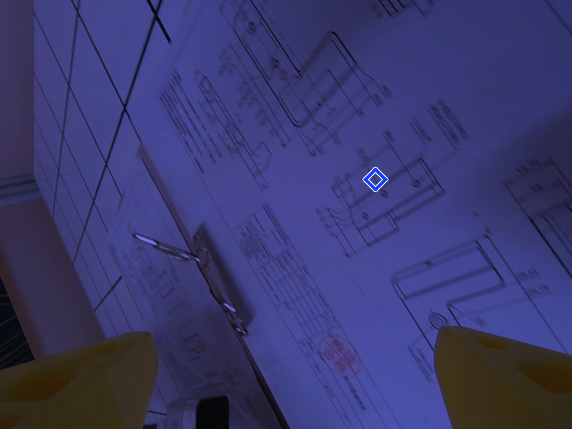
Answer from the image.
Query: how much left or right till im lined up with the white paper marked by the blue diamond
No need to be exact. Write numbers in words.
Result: Right by three centimetres
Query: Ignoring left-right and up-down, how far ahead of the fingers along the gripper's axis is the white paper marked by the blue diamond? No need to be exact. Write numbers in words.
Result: Seven centimetres
